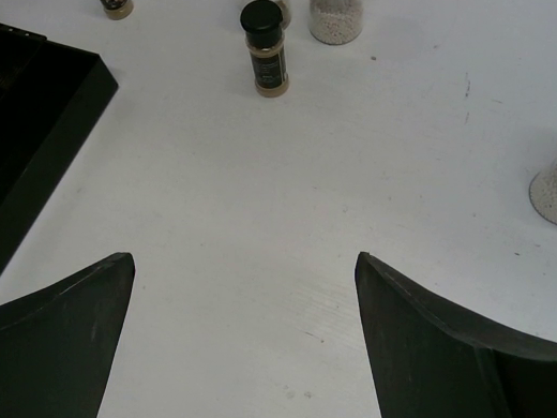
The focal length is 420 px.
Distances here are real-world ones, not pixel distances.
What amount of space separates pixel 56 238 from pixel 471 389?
0.469 metres

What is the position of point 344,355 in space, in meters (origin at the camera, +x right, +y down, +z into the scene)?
(0.060, 0.133, 0.380)

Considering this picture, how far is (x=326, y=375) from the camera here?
0.375m

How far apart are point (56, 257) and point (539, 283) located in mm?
483

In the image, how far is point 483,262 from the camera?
40.2 cm

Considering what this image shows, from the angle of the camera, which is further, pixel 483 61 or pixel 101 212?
pixel 483 61

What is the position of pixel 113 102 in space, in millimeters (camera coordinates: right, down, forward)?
(-206, -132, 513)

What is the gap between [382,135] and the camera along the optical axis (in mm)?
463

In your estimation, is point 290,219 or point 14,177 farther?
point 14,177

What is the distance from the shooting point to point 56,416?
0.093 m

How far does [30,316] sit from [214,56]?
492 millimetres

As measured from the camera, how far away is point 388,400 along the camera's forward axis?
11.4 centimetres

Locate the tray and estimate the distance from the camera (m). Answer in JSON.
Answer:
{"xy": [14, 127], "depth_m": 0.492}

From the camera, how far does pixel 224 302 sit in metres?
0.407

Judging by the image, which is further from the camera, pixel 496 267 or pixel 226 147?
pixel 226 147

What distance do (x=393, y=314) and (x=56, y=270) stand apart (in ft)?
1.383

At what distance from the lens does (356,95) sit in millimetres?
486

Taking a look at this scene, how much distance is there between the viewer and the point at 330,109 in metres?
0.481
